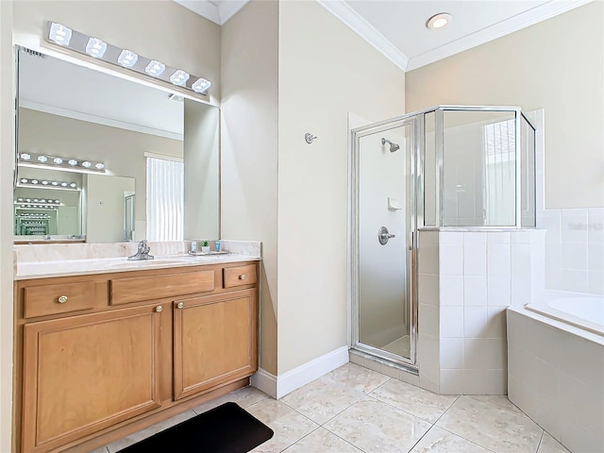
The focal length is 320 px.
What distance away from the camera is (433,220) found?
211 cm

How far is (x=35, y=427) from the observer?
49.8 inches

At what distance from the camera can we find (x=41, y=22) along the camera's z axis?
170cm

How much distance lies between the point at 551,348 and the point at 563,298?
2.58 ft

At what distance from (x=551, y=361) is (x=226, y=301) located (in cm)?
177

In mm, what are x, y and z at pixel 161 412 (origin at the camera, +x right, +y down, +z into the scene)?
(-751, 999, 1689)

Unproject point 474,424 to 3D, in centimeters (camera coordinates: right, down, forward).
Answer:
(91, 104, 166)

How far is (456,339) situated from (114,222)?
2.28m

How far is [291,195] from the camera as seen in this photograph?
2066 millimetres

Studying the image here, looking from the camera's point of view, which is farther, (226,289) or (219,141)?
(219,141)

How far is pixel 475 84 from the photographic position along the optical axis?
9.23 ft

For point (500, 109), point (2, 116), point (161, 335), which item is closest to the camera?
point (2, 116)

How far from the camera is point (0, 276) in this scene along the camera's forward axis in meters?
0.75

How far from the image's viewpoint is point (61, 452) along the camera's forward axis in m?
1.39

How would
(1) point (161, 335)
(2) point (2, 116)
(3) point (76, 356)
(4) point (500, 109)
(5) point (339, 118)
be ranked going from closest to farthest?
(2) point (2, 116) → (3) point (76, 356) → (1) point (161, 335) → (4) point (500, 109) → (5) point (339, 118)

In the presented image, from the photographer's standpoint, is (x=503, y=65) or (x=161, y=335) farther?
(x=503, y=65)

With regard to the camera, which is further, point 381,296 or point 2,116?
point 381,296

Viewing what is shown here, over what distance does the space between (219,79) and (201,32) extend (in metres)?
0.33

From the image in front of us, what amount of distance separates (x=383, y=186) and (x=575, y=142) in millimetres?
1373

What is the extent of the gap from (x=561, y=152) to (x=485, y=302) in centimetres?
134

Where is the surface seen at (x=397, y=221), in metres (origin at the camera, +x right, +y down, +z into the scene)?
(0.74, -0.04, 2.43)

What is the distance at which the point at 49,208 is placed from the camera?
1.78 m

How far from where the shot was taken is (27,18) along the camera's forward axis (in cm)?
165
